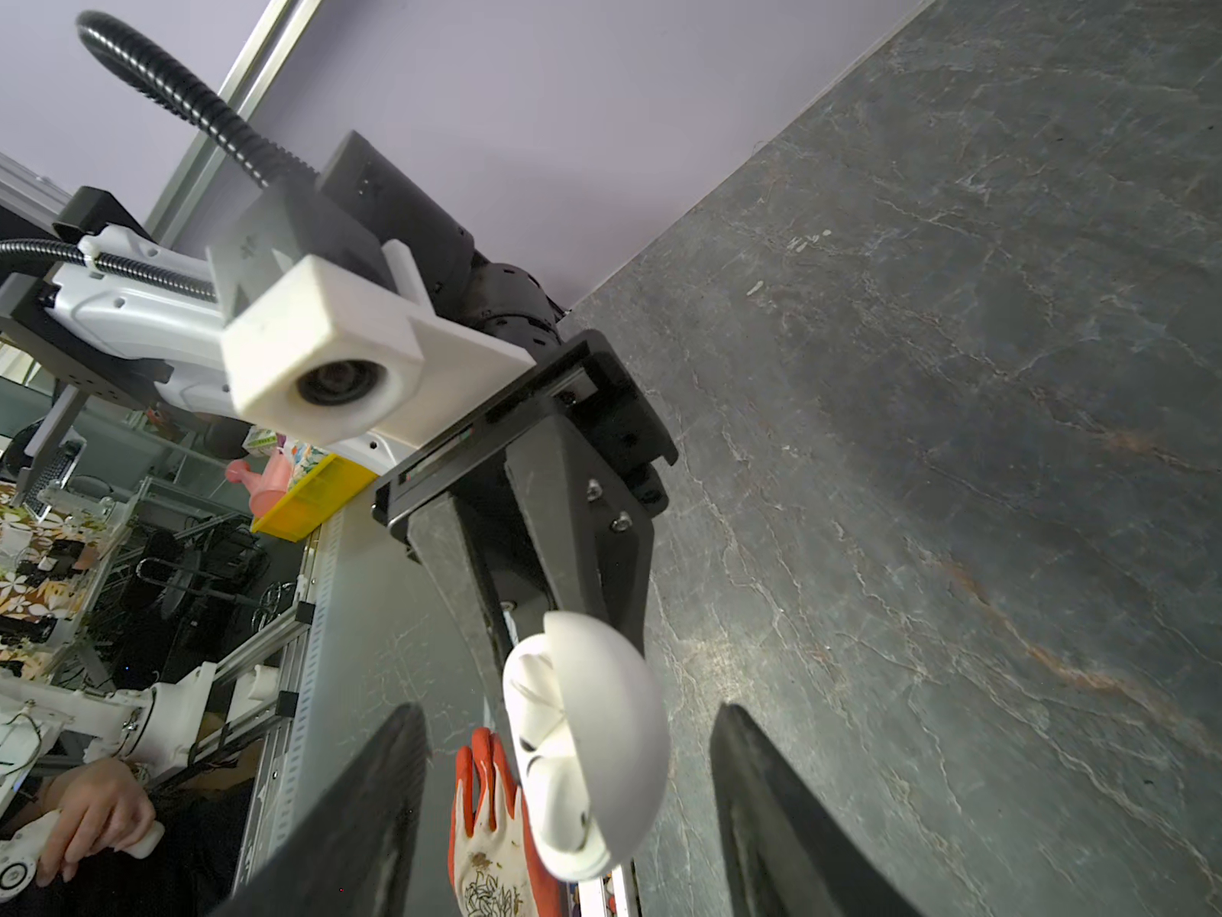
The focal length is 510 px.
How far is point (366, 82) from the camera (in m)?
0.512
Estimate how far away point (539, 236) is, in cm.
63.5
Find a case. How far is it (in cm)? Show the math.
Position in the image: (586, 746)
Opposite edges: (515, 759), (668, 724)
Apparent size = √((668 - 515)² + (759 - 724)²) = 157 px
Real size ≈ 3.4 cm
Distance from the camera = focal length × real size / apparent size = 510 × 3.4 / 157 = 11.0 cm
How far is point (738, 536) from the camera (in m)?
0.381
